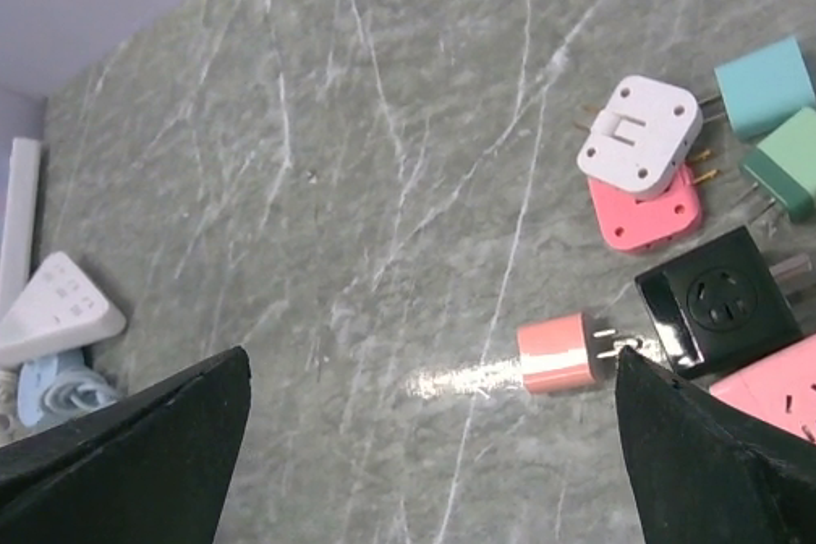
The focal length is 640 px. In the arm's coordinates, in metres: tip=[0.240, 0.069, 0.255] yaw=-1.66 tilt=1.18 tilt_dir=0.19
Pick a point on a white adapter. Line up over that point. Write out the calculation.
White adapter: at (645, 130)
Where the gripper would land: (694, 403)
Offset right in the image ≈ -0.009 m
Offset up in the image ≈ 0.152 m
Image right, in the arm's axes = (cos(yaw), sin(yaw)) = (cos(-1.66), sin(-1.66)) = (-0.089, -0.996)
Image up, in the arm's axes = (-sin(yaw), cos(yaw)) = (0.996, -0.089)
Move = offset right · image right + offset up · image up = -0.009 · (-0.089, -0.996) + 0.152 · (0.996, -0.089) = (0.152, -0.005) m
New position = tip + move = (0.240, 0.069) + (0.152, -0.005) = (0.392, 0.064) m
Distance to move = √(0.152² + (-0.005)²) = 0.152 m
Lined up before the move (within 0.02 m)? 0.152 ≥ 0.02, so no
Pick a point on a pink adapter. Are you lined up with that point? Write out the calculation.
Pink adapter: at (635, 225)
Where the gripper would land: (694, 403)
Offset right in the image ≈ -0.022 m
Offset up in the image ≈ 0.101 m
Image right, in the arm's axes = (cos(yaw), sin(yaw)) = (cos(-1.66), sin(-1.66)) = (-0.089, -0.996)
Image up, in the arm's axes = (-sin(yaw), cos(yaw)) = (0.996, -0.089)
Move = offset right · image right + offset up · image up = -0.022 · (-0.089, -0.996) + 0.101 · (0.996, -0.089) = (0.103, 0.013) m
New position = tip + move = (0.240, 0.069) + (0.103, 0.013) = (0.343, 0.082) m
Distance to move = √(0.103² + 0.013²) = 0.104 m
Lined up (within 0.02 m)? 0.104 ≥ 0.02, so no
